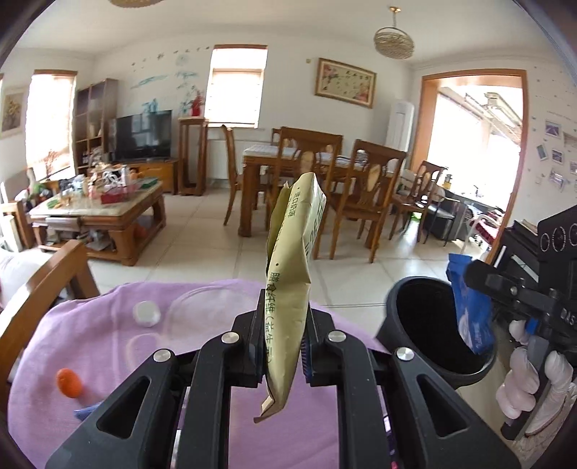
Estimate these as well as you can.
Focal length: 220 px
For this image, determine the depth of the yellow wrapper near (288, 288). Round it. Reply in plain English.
10 centimetres.

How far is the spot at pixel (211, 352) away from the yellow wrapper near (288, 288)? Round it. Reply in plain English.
Somewhere around 4 centimetres.

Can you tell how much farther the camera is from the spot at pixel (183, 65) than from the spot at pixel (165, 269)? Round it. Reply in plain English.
The spot at pixel (183, 65) is 94 centimetres farther back.

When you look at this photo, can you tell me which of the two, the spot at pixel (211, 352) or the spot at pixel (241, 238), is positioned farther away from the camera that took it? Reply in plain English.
The spot at pixel (241, 238) is deeper.

